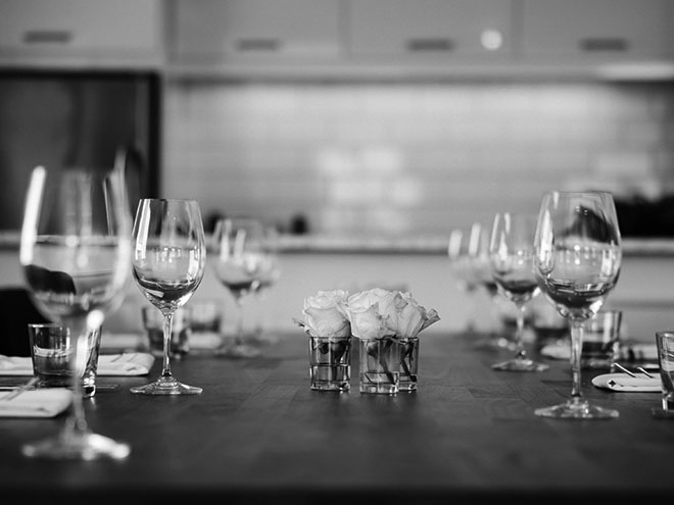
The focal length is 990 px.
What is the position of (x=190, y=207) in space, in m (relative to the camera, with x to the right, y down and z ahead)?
(-0.17, -0.05, 1.14)

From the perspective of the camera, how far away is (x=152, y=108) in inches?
170

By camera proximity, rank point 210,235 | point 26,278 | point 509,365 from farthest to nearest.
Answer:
1. point 210,235
2. point 509,365
3. point 26,278

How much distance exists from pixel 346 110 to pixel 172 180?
0.90m

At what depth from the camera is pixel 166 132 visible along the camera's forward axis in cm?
466

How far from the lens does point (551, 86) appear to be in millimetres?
4699

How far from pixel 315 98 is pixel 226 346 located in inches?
126

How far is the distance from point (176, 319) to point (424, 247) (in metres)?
1.68

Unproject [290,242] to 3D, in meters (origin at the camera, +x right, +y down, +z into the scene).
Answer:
(-0.15, -0.03, 3.17)

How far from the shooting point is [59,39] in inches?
170

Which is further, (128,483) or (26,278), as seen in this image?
(26,278)

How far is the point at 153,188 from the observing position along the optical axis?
171 inches

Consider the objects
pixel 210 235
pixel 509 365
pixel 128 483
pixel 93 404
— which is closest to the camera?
pixel 128 483

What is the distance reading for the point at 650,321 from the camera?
3.13 meters

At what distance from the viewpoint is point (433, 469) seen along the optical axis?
0.65 m

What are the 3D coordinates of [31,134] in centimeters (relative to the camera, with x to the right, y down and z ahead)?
(-133, -52, 432)

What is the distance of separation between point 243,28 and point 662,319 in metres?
2.26

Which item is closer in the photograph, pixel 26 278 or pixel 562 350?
pixel 26 278

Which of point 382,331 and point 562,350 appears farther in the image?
point 562,350

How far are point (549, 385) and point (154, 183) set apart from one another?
3339mm

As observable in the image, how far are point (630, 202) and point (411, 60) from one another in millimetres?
1152

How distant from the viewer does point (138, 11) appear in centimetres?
427

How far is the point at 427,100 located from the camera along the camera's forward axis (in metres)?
4.75
